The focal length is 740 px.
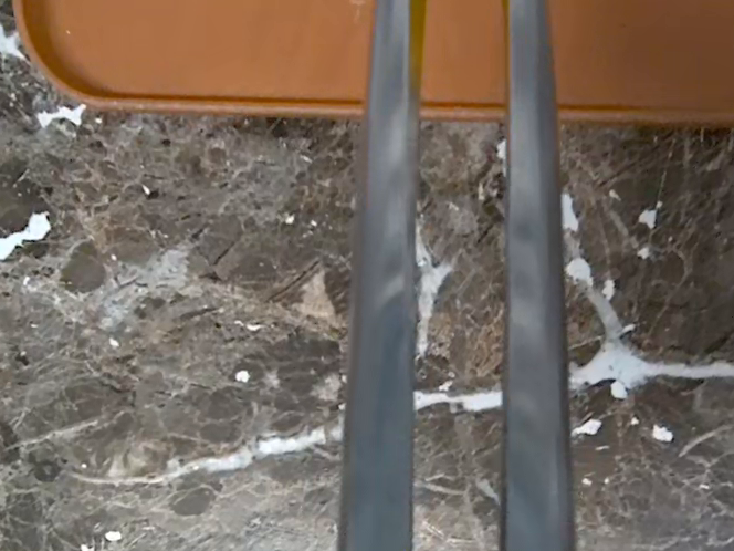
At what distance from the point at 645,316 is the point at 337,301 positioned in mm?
104

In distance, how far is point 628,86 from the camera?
25.1 cm

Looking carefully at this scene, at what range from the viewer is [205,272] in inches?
10.76

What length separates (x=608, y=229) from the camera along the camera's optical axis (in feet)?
0.812

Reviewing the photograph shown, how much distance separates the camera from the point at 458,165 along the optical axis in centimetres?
26.1

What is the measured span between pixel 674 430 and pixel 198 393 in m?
0.164

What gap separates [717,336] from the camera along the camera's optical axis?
0.768 feet

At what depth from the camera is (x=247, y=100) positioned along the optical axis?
27.5 cm

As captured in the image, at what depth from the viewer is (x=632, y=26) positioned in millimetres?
254

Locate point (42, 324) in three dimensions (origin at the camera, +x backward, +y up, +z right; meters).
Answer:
(-0.282, -0.020, -0.114)

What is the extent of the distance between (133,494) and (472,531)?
121mm

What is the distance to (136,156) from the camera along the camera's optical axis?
0.935ft

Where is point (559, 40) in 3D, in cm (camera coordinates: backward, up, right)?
(-25.8, 6.8, 6.5)

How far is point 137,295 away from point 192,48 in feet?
0.266

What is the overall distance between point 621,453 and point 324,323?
0.357 feet

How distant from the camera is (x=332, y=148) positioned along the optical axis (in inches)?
10.67

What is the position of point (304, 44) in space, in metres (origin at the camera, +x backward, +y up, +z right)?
(-0.275, 0.068, -0.019)
